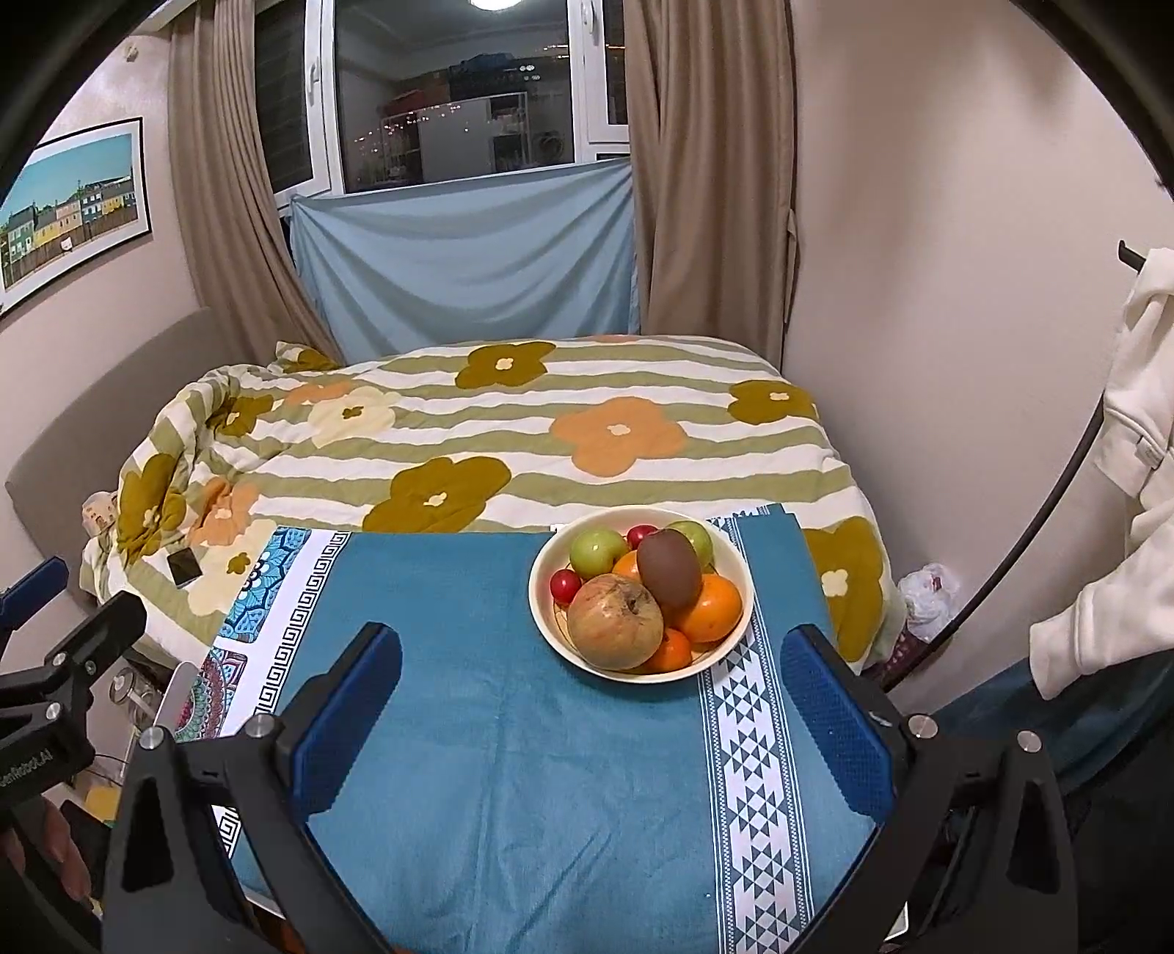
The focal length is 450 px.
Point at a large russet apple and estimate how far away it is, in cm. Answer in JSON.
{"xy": [615, 621], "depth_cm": 30.3}
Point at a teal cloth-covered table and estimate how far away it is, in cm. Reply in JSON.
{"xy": [470, 734], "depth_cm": 32.1}
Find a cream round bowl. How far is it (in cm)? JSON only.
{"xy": [723, 646], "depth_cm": 34.0}
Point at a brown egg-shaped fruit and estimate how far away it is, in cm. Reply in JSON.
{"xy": [668, 567], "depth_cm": 34.2}
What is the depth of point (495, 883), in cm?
22.7
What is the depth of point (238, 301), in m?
1.244
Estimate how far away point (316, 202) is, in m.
1.161
